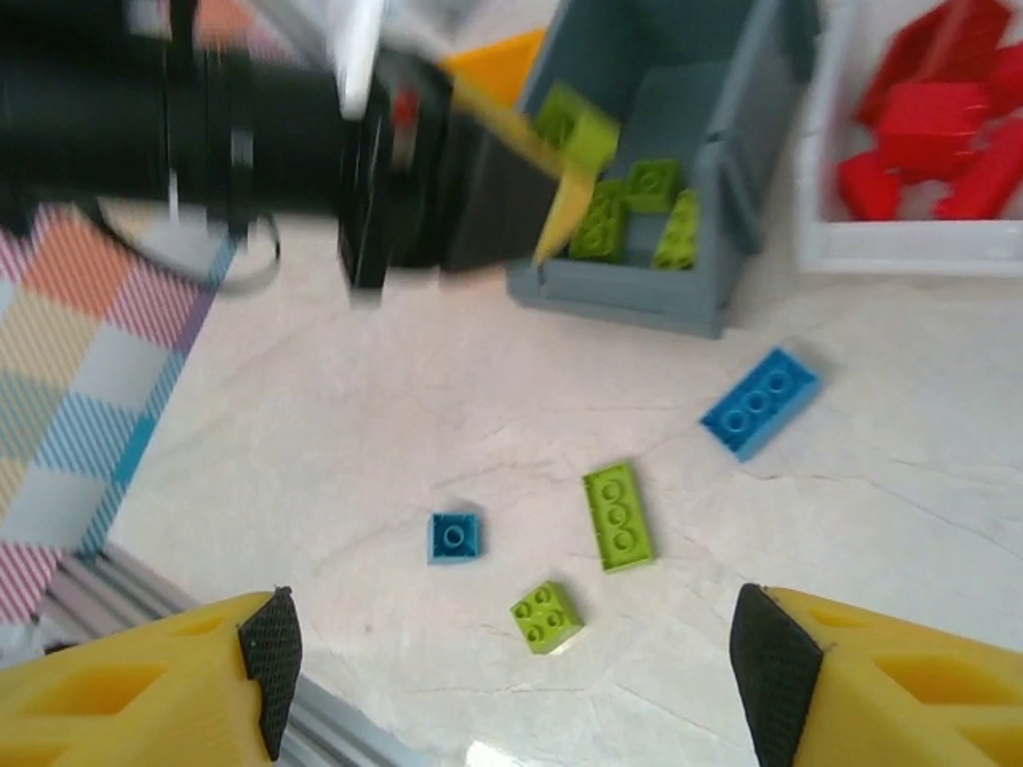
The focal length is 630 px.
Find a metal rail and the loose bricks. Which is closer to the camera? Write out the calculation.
Metal rail: at (95, 615), depth ≈ 65.1 cm
Loose bricks: at (619, 515), depth ≈ 39.2 cm
Compare the depths: 39.2 < 65.1
Closer: loose bricks
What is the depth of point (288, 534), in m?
0.55
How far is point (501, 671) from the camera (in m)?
0.41
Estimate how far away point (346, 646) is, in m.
0.47
